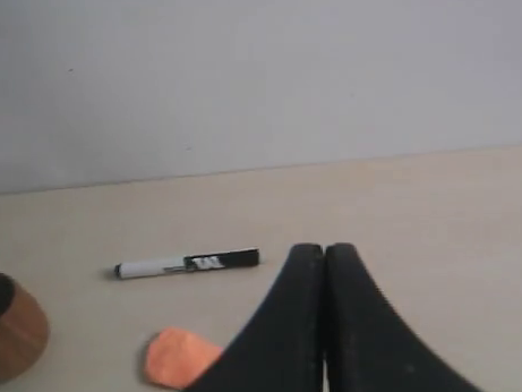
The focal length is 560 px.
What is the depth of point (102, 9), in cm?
53.8
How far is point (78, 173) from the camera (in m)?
0.674
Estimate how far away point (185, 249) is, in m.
0.601
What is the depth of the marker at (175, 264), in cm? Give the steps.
True size: about 14.7 cm
Edges: (114, 271), (258, 256)
Size in the image = sqrt((258 - 114)^2 + (271 - 256)^2) = 145 px
Distance = focal length * true size / size in the image = 560 * 14.7 / 145 = 56.8 cm
